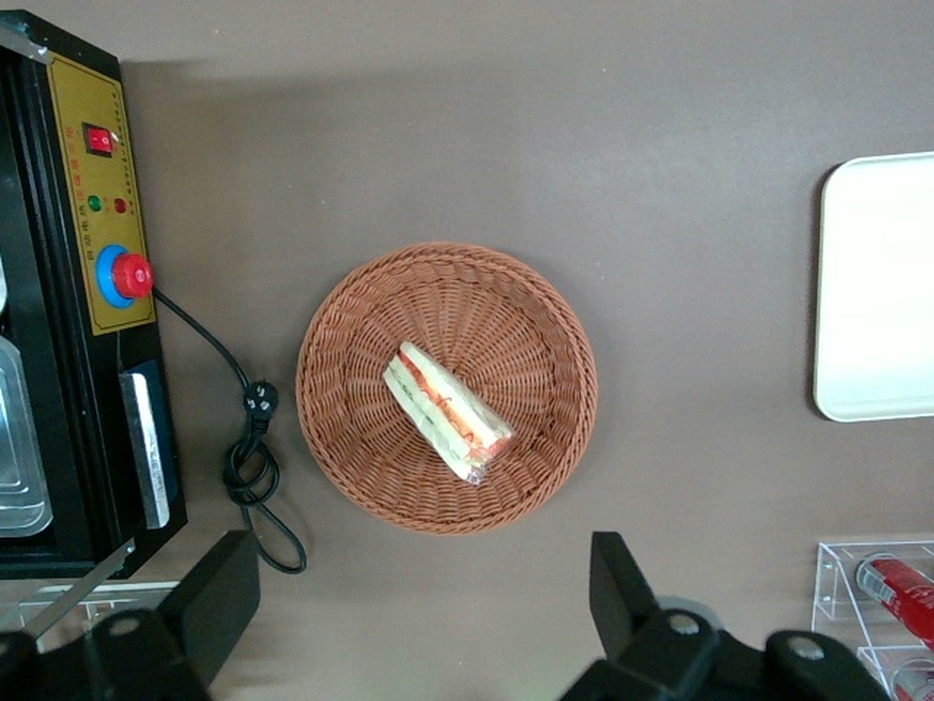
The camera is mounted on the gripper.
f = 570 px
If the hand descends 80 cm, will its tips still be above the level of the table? no
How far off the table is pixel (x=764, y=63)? 0.0 cm
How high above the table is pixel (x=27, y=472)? 11.8 cm
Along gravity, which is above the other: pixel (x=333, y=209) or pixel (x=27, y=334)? pixel (x=27, y=334)
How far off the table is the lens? 58.6 cm
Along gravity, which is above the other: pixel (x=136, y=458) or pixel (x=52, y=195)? pixel (x=52, y=195)
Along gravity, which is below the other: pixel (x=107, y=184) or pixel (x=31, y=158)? pixel (x=107, y=184)
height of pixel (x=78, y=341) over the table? 12.7 cm
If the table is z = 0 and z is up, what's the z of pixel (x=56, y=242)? 12.6 cm
